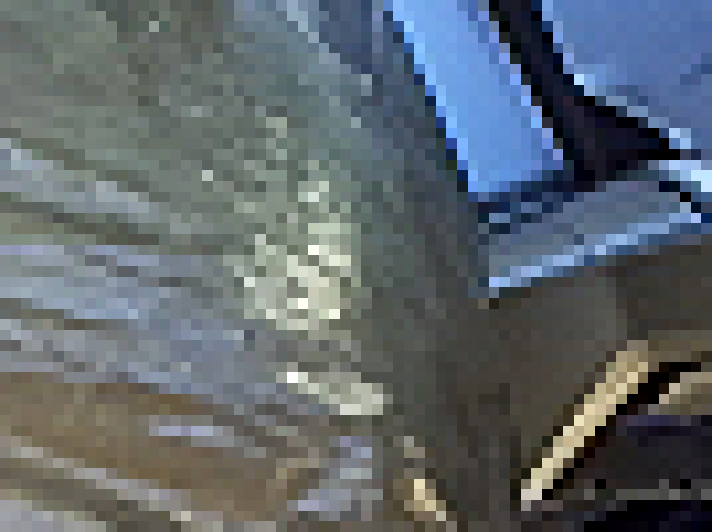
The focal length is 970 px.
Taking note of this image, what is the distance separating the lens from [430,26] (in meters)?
0.562

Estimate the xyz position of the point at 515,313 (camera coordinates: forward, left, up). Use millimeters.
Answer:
(310, -49, -15)

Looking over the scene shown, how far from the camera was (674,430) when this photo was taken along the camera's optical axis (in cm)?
29.3

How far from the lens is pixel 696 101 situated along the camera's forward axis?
559 mm

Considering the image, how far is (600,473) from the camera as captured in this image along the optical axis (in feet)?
1.016

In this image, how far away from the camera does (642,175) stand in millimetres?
449

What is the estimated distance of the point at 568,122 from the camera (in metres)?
0.541

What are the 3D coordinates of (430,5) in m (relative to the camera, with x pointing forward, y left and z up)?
(0.568, -0.040, 0.147)

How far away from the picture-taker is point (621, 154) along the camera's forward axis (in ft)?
1.751

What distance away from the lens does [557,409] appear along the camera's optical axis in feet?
0.994

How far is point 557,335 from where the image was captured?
0.981 ft
